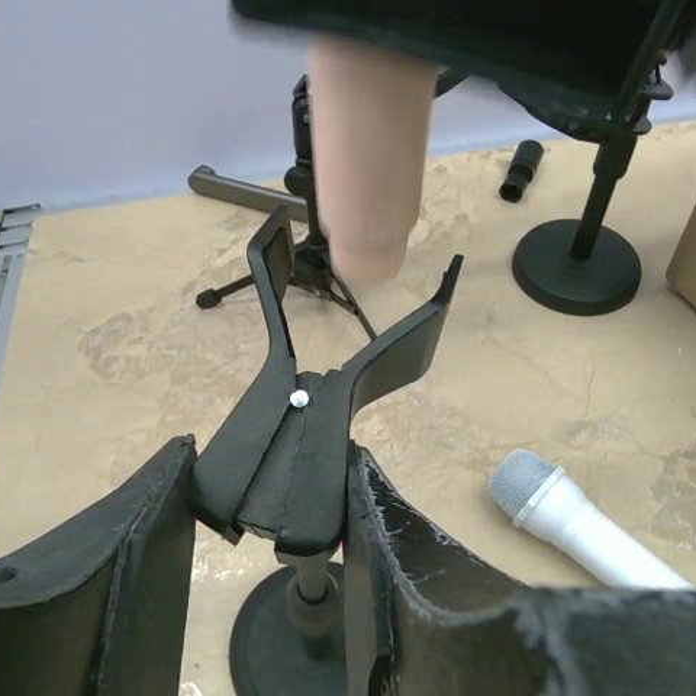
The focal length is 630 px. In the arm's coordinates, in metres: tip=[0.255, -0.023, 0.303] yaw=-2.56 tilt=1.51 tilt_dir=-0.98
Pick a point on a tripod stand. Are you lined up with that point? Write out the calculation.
Tripod stand: at (315, 279)
Going straight down, the gripper lands at: (272, 455)
Gap right in the image ≈ -0.009 m (measured in the arm's xy plane; from this camera angle, the point appears right of the landing spot)
Gap up in the image ≈ 0.314 m
Image right, in the arm's axes = (cos(yaw), sin(yaw)) = (cos(-2.56), sin(-2.56)) = (-0.836, -0.549)
Image up, in the arm's axes = (-sin(yaw), cos(yaw)) = (0.549, -0.836)
Move = gap right × image right + gap up × image up = -0.009 × (-0.836, -0.549) + 0.314 × (0.549, -0.836) = (0.180, -0.258) m
New position = tip + move = (0.255, -0.023) + (0.180, -0.258) = (0.435, -0.281) m
Length of the move = √(0.180² + (-0.258)²) = 0.315 m
Lined up (within 0.02 m)? 0.315 ≥ 0.02, so no
